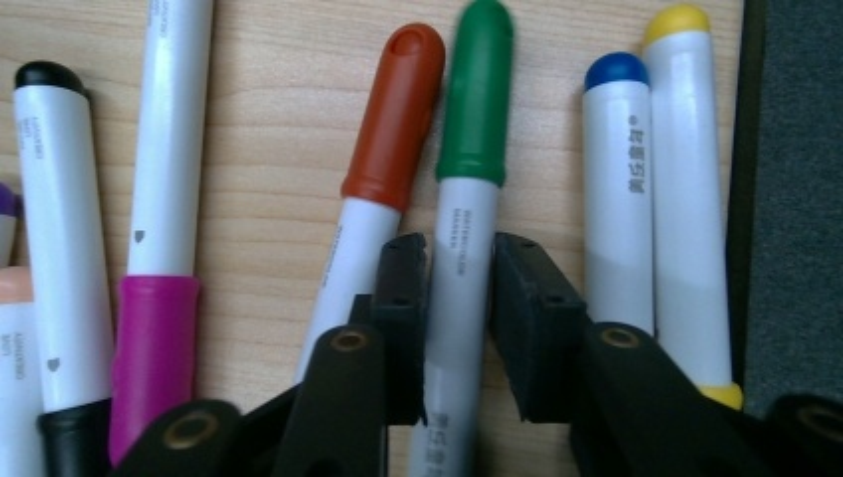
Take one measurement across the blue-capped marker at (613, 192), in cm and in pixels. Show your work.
True size ≈ 1.4 cm
Edges: (586, 193), (651, 192)
Size in the image = √((651 − 586)² + (193 − 192)²) = 65 px
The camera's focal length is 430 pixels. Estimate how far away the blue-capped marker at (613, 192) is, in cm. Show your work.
Depth = focal length × true size ÷ size in the image = 430 × 1.4 ÷ 65 = 9.3 cm
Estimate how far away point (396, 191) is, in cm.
10.5
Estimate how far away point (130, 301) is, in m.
0.101
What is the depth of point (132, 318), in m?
0.101
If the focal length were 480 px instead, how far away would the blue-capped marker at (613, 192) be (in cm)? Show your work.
Depth = focal length × true size ÷ size in the image = 480 × 1.4 ÷ 65 = 10.3 cm
